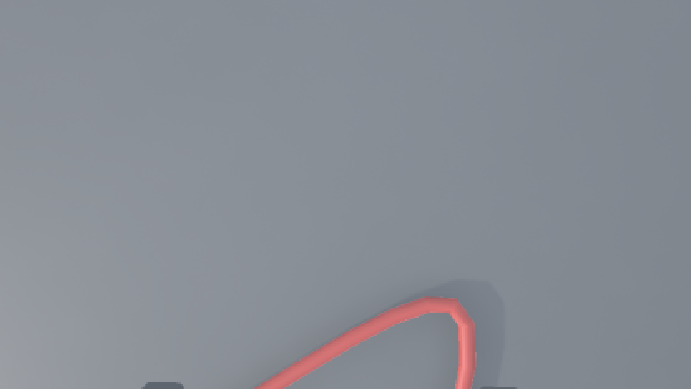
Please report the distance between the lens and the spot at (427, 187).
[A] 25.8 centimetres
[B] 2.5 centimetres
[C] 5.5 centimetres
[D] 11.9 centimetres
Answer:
A
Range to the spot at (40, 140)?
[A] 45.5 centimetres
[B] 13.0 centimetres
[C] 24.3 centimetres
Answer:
C
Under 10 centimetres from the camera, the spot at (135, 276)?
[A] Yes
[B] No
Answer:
B
